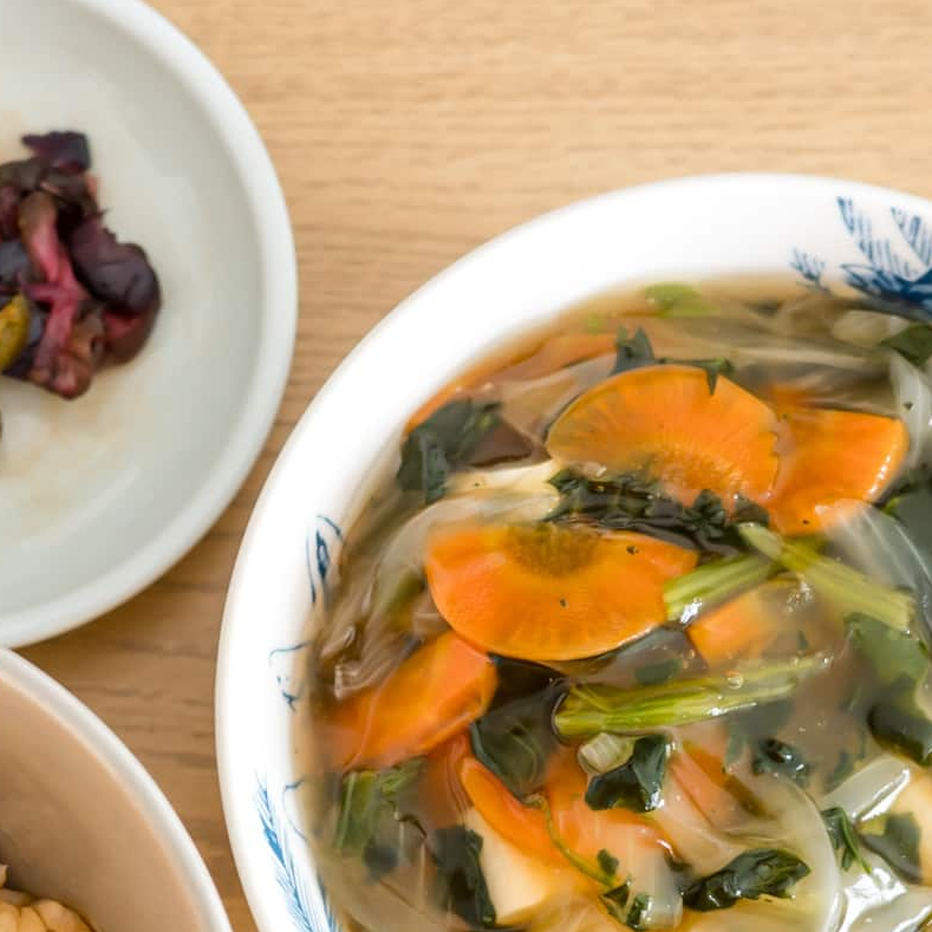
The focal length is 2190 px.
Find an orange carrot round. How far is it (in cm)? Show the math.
Pixel: (551, 587)
Opposite edges: (428, 585), (693, 567)
Apparent span = √((693 - 428)² + (585 - 567)²) = 266 px
Actual span ≈ 3.1 cm
Depth = focal length × actual span / apparent span = 2190 × 3.1 / 266 = 25.5 cm
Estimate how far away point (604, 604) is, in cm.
25.3
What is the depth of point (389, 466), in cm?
26.9
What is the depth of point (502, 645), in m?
0.256
